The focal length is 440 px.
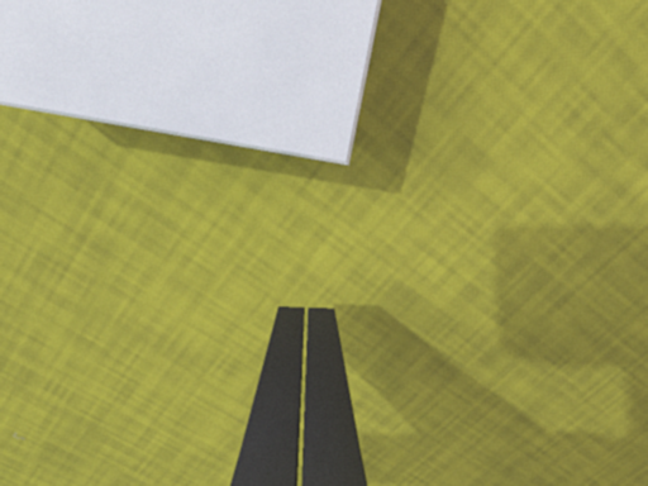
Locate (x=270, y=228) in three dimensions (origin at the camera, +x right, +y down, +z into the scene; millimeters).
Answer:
(-15, -4, 120)

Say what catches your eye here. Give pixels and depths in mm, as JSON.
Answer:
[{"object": "box", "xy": [196, 67], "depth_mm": 80}]

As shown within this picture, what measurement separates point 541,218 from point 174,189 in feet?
0.33

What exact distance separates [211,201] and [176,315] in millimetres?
38

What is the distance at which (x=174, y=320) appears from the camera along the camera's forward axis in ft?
0.43

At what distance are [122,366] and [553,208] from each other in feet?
0.45

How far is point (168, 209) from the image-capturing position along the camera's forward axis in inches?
4.63

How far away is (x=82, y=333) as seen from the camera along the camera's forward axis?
0.13 meters

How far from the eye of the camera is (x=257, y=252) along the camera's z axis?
4.83 inches

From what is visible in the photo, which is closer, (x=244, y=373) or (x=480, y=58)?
(x=480, y=58)

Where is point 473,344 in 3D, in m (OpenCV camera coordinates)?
(0.046, 0.031, 0.135)

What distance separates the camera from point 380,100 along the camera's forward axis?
0.11m

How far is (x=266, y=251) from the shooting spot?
0.12 meters

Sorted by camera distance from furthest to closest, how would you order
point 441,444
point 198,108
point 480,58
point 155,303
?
1. point 441,444
2. point 155,303
3. point 480,58
4. point 198,108

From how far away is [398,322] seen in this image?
132mm

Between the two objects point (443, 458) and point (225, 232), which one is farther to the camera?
point (443, 458)

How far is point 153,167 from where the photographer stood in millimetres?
113
